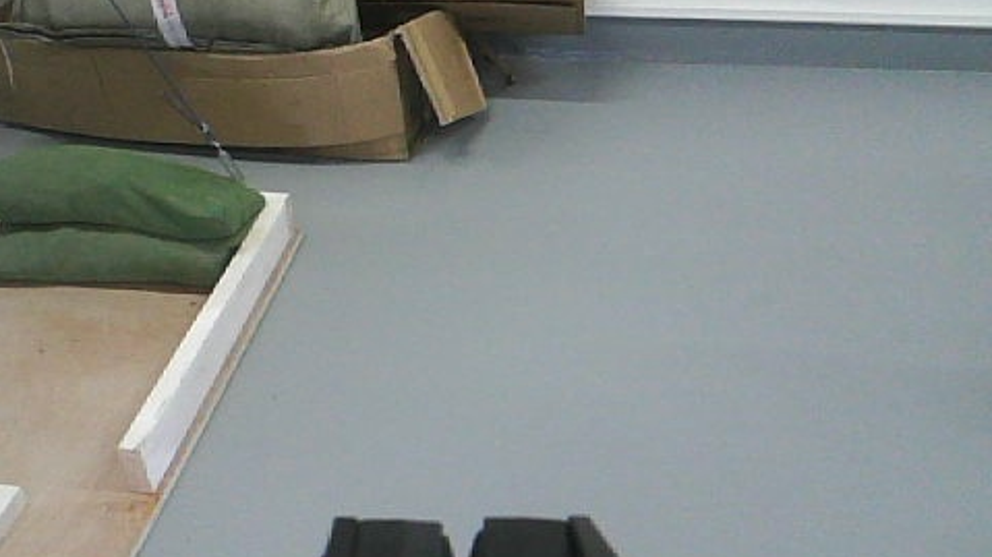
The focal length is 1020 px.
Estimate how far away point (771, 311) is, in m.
1.633
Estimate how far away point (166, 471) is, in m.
1.362
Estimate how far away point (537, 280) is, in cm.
172.7
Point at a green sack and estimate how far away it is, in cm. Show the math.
Pixel: (73, 183)
Opposite edges: (106, 224), (113, 149)
Size in pixels = sqrt((113 - 106)^2 + (224 - 149)^2) = 75 px
Physical size: about 12.9 cm
Distance from the camera = focal length * physical size / size in pixels = 1020 * 12.9 / 75 = 175.4 cm
